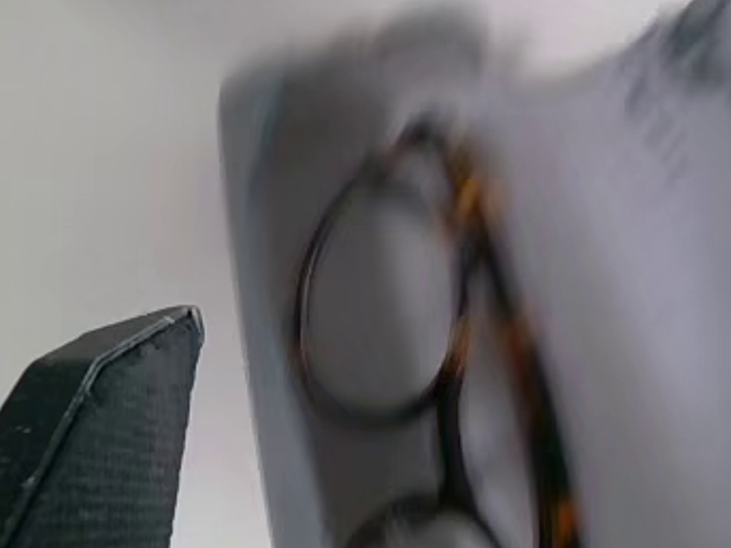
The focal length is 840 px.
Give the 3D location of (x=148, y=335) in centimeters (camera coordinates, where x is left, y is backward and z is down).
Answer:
(2.2, -8.7, 0.6)

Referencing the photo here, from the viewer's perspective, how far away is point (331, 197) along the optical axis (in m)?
0.195

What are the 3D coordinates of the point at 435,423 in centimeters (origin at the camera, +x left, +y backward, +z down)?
(-1.5, -17.8, 3.2)

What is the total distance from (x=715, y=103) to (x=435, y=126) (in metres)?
0.064

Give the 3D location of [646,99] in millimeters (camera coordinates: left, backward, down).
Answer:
(-66, -193, -41)

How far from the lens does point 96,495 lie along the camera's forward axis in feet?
0.234

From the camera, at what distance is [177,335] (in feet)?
0.310

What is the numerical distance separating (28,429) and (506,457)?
0.122 m

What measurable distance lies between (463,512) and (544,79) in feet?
0.335

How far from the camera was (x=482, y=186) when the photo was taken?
0.192 m

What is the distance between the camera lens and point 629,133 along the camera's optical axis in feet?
0.628

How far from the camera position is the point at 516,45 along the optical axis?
204mm

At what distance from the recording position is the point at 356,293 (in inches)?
7.37

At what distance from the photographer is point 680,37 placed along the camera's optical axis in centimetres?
19.7

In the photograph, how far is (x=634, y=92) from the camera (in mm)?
194
